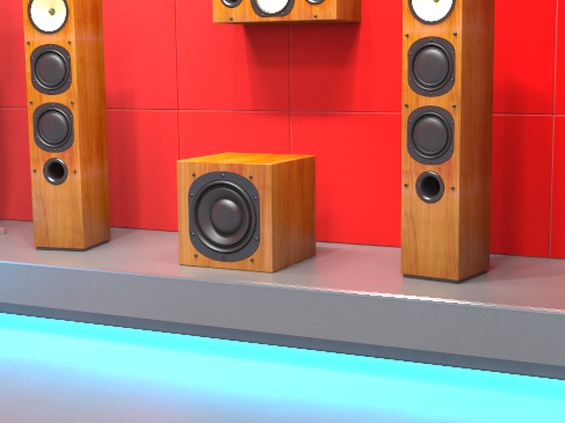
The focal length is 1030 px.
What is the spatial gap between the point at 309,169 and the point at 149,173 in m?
0.94

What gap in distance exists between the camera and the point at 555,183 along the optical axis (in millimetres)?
3540

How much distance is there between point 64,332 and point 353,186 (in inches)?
46.6

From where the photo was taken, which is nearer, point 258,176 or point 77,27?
point 258,176

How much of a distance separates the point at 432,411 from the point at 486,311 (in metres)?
0.34

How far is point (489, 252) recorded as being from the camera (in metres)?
3.34

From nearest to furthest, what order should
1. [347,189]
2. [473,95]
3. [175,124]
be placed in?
[473,95] < [347,189] < [175,124]

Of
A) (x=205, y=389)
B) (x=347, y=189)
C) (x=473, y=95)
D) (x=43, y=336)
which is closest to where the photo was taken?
(x=205, y=389)

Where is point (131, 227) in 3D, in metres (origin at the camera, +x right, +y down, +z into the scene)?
(-0.63, 0.07, 4.34)

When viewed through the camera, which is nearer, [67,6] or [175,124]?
[67,6]

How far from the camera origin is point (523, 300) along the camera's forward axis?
2941 mm

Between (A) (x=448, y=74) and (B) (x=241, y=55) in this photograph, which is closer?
(A) (x=448, y=74)

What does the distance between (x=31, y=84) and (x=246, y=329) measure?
50.1 inches

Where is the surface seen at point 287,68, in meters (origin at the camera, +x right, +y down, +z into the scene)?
(0.02, -0.54, 3.93)

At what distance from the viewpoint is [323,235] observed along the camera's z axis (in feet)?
13.0

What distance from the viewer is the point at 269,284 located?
319 cm

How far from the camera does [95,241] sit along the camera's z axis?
12.8ft

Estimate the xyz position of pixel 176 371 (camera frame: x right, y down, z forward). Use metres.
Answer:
(-0.32, 0.49, 3.15)

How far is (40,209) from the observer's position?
151 inches

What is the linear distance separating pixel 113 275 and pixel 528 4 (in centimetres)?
168

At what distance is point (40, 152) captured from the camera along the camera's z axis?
12.5 feet

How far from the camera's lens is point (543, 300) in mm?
2940

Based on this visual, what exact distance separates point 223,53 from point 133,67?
1.39 ft
